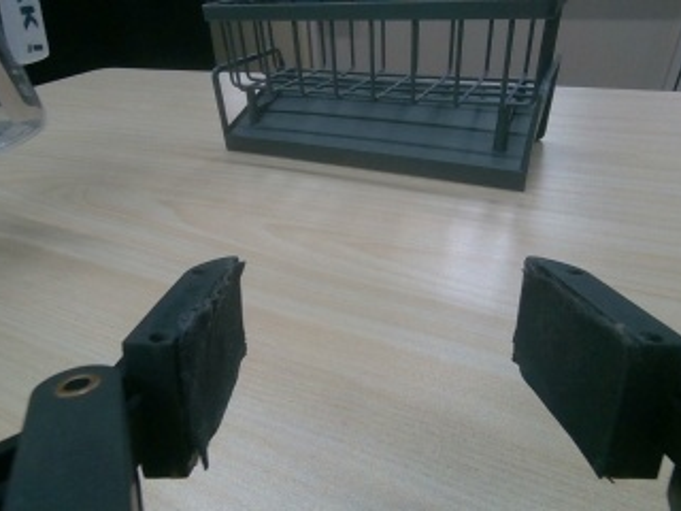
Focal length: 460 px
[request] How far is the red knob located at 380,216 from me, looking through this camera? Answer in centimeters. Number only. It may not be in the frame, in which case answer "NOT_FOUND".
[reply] NOT_FOUND
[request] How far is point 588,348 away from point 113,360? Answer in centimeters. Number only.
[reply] 17.1
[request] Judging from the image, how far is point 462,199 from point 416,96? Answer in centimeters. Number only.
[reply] 11.0
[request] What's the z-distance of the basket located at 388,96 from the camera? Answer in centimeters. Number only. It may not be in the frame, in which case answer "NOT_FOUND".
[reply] 35.2
